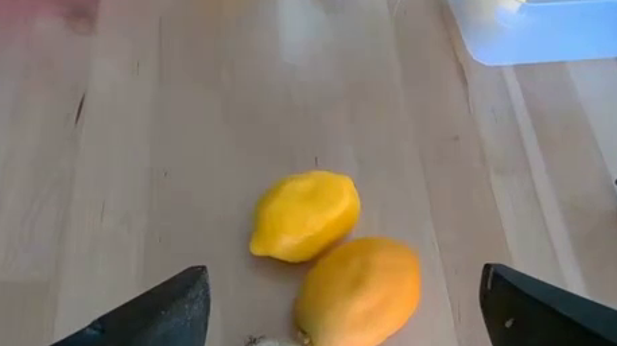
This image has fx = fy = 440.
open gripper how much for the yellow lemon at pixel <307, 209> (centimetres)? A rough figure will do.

6 centimetres.

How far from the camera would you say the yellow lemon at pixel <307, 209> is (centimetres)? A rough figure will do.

24 centimetres.

